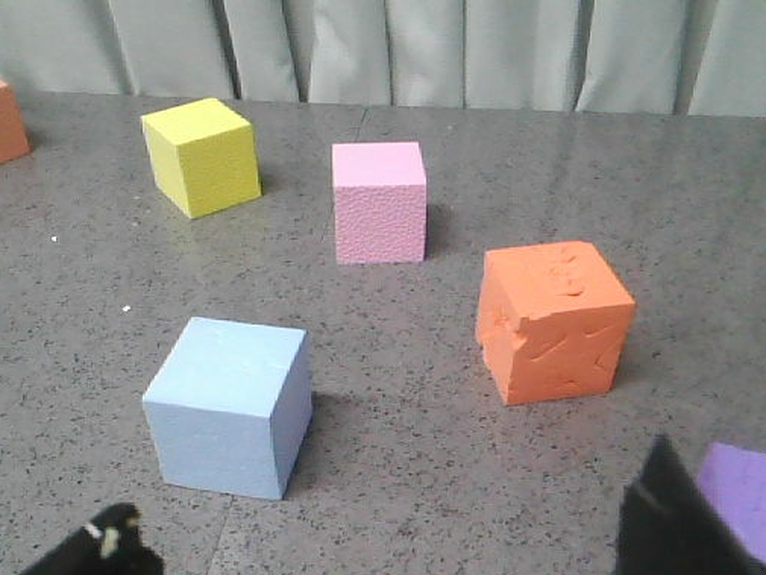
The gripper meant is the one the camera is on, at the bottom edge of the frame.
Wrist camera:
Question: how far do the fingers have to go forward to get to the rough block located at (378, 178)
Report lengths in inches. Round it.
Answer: 15 inches

